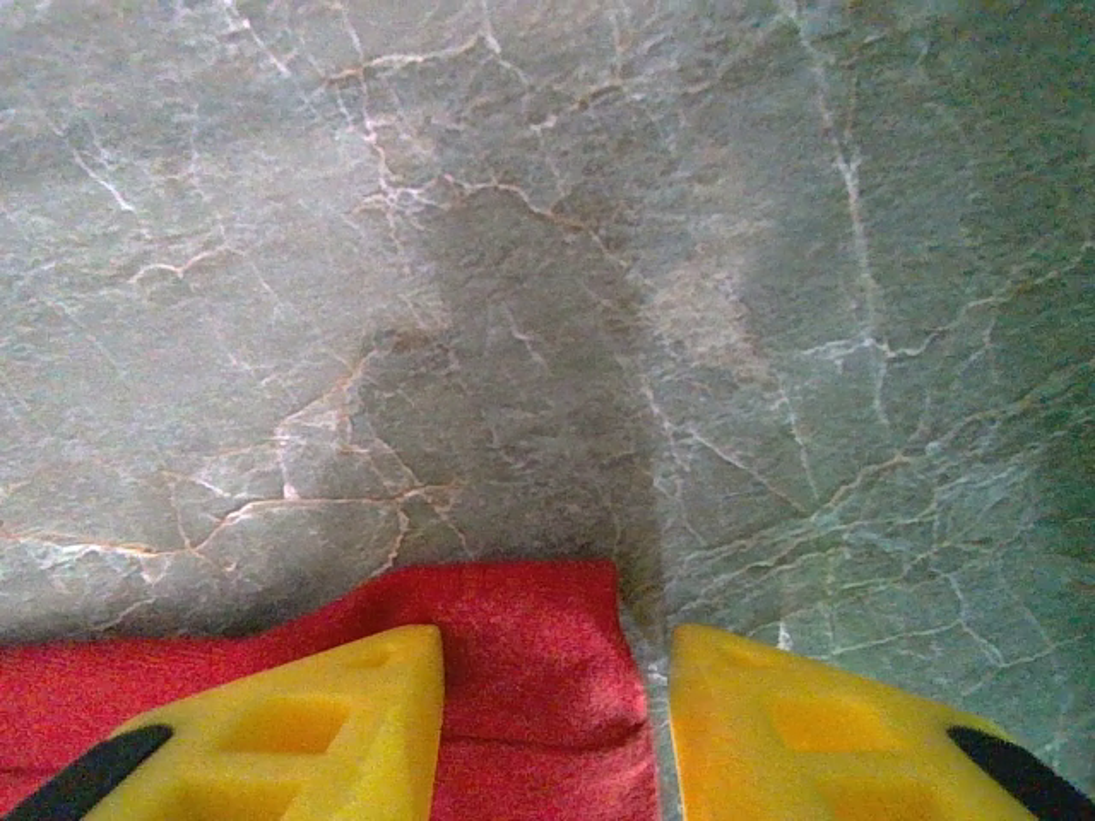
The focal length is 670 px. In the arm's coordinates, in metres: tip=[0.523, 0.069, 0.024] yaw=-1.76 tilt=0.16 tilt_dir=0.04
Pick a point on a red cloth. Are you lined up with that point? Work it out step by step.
Red cloth: pixel (544, 736)
Going straight down, the gripper lands at: (557, 656)
Gap right in the picture ≈ -0.001 m
Gap up in the picture ≈ -0.011 m
Picture right, in the arm's axes = (cos(yaw), sin(yaw)) = (cos(-1.76), sin(-1.76)) = (-0.188, -0.982)
Picture up, in the arm's axes = (-sin(yaw), cos(yaw)) = (0.982, -0.188)
Move = gap right × picture right + gap up × picture up = -0.001 × (-0.188, -0.982) + (-0.011) × (0.982, -0.188) = (-0.011, 0.003) m
Target = tip + move = (0.523, 0.069) + (-0.011, 0.003) = (0.512, 0.072) m
Length of the move = √((-0.011)² + 0.003²) = 0.011 m
Lined up (within 0.02 m)? 0.011 < 0.02, so yes
